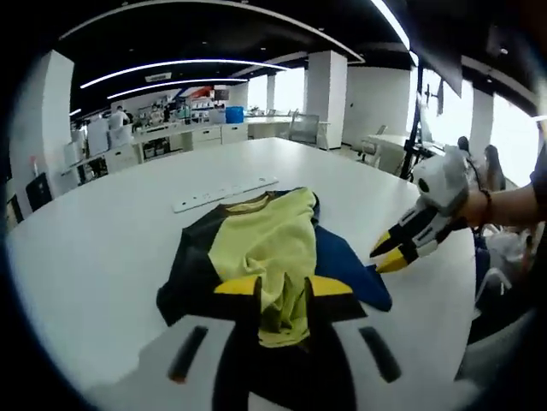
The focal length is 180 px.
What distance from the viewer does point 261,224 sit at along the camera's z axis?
329 mm

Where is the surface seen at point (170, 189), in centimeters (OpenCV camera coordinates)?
(-32.2, -3.5, 45.3)

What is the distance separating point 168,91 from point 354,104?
20.281 feet

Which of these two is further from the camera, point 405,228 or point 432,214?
point 405,228

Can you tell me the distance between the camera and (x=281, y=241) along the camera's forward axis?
0.24 meters

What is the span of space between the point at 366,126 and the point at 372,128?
0.19m

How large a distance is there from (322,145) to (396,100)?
239.7 centimetres

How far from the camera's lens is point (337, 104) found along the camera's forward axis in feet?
12.72

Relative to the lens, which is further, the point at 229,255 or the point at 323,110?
the point at 323,110

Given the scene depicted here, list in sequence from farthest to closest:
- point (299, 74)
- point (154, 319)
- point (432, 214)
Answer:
point (299, 74) > point (432, 214) > point (154, 319)

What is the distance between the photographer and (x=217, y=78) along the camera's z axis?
5419mm

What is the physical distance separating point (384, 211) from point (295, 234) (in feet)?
0.90

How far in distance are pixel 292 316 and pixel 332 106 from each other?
452.5 centimetres

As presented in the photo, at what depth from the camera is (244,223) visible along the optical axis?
12.84 inches

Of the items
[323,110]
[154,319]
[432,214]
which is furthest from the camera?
[323,110]

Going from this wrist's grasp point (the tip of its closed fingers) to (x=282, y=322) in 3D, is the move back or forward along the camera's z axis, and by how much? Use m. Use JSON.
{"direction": "forward", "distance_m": 0.029}

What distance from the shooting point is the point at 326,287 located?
0.09 m

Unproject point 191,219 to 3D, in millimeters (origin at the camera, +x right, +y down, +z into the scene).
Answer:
(-184, 37, 339)

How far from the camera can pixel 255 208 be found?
37.4 cm

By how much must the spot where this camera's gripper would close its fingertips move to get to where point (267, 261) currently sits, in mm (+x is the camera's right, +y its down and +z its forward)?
(-13, 21, 83)

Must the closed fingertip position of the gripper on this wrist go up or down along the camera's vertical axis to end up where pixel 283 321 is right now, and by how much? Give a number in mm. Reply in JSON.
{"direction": "down", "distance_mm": 70}

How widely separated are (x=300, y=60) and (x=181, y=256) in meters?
5.86

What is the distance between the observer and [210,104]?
5070 mm

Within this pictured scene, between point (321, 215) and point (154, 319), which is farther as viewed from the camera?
point (321, 215)

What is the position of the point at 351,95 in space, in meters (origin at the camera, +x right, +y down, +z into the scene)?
(1.980, -2.971, 4.149)

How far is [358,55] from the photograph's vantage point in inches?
122.02

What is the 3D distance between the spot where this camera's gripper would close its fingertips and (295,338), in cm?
8.7
